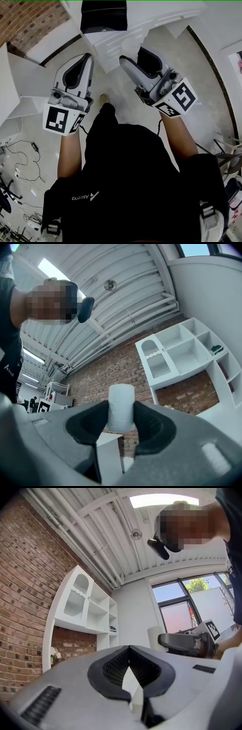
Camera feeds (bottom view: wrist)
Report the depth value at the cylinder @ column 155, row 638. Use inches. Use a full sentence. The cylinder @ column 155, row 638 lies at roughly 5.6 inches from the camera.
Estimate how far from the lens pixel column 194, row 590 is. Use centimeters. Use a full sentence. The camera sees pixel column 194, row 590 at a depth of 146.3 centimeters.
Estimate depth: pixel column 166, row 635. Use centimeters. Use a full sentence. From the viewpoint of this photo, pixel column 166, row 635 is 12.8 centimeters away.
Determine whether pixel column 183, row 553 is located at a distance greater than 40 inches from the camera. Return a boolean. True
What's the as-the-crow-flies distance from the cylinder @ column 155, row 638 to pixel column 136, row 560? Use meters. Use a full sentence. Between the cylinder @ column 155, row 638 and pixel column 136, row 560, the distance is 2.091 meters.
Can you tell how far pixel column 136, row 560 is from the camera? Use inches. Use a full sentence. The estimated depth of pixel column 136, row 560 from the camera is 65.6 inches.
